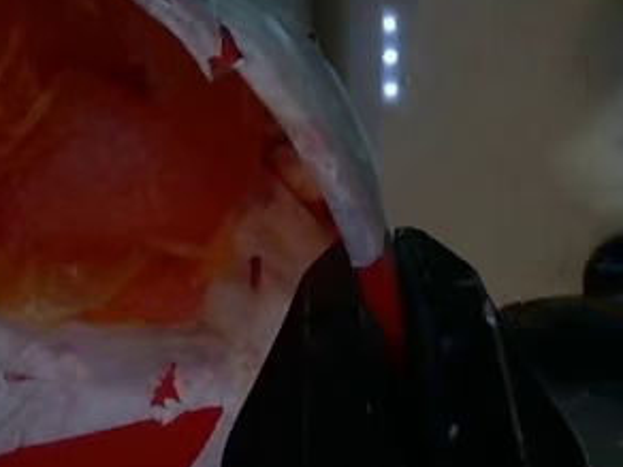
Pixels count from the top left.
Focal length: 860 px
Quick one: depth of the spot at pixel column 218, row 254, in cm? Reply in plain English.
The camera is 13.8 centimeters from the spot at pixel column 218, row 254.
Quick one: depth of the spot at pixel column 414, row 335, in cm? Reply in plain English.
The camera is 8.3 centimeters from the spot at pixel column 414, row 335.
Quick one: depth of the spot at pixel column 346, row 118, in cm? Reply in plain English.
The camera is 9.0 centimeters from the spot at pixel column 346, row 118.
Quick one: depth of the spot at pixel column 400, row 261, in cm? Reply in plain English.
The camera is 8.9 centimeters from the spot at pixel column 400, row 261.
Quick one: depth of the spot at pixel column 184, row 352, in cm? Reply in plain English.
The camera is 15.3 centimeters from the spot at pixel column 184, row 352.
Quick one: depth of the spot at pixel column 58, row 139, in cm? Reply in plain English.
The camera is 13.1 centimeters from the spot at pixel column 58, row 139.
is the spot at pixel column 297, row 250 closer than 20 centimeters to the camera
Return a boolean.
true
